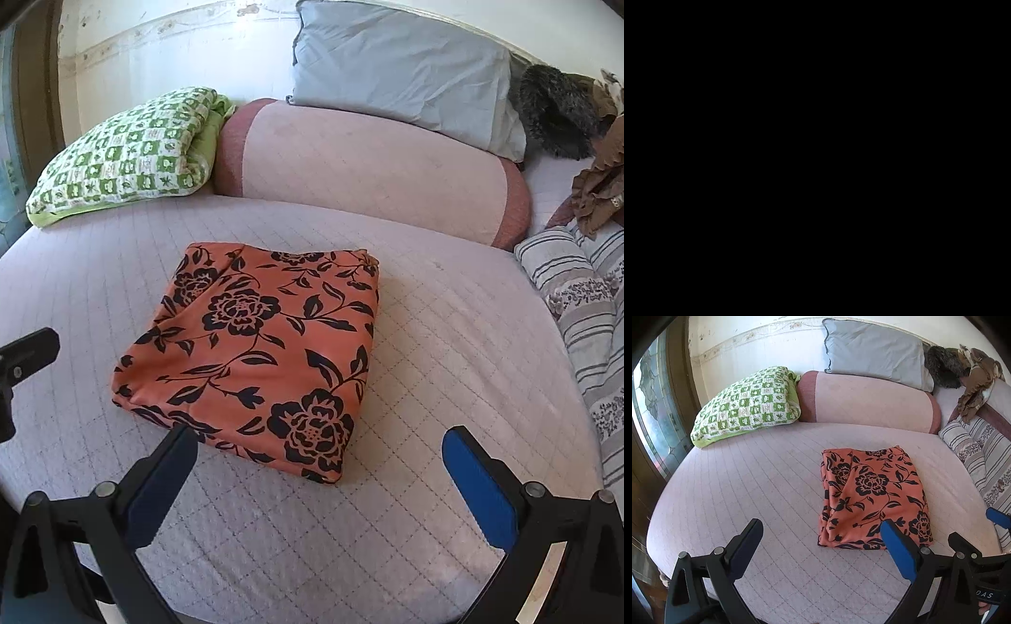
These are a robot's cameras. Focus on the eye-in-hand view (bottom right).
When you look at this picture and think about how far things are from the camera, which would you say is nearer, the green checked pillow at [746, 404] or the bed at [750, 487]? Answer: bed
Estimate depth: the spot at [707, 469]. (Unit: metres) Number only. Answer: 0.395
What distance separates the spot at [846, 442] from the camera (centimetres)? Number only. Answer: 46.3
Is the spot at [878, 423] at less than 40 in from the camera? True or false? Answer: true
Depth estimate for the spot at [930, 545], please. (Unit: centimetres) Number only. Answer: 20.8
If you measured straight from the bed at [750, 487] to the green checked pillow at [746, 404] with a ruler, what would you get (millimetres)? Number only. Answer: 298
